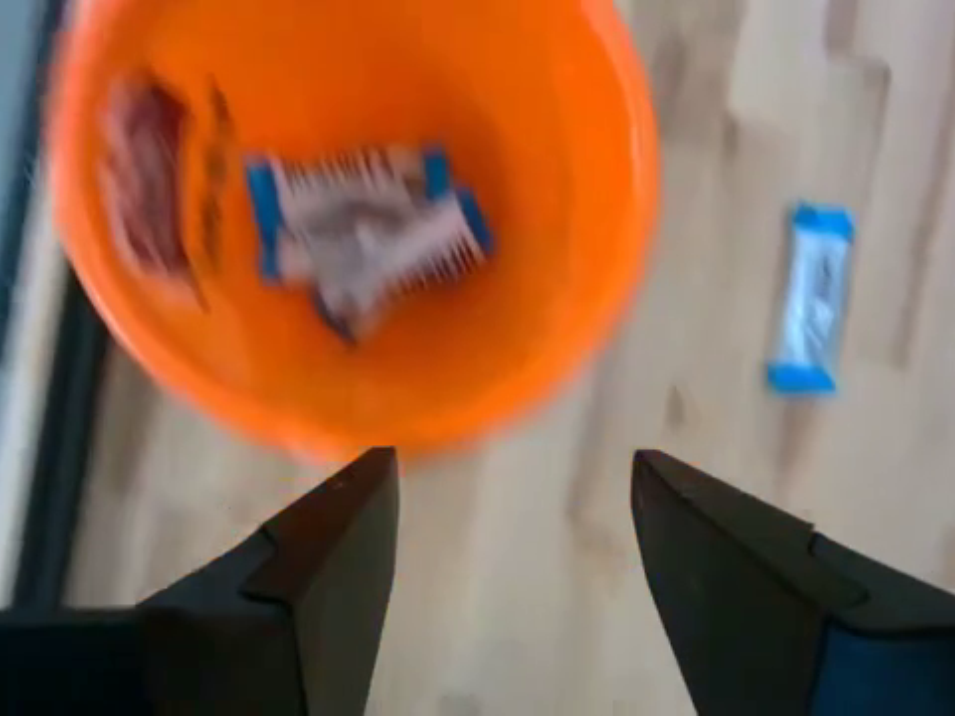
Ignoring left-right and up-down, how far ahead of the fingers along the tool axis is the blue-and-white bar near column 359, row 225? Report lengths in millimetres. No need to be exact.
191 mm.
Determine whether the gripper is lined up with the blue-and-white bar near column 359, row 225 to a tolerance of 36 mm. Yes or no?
No.
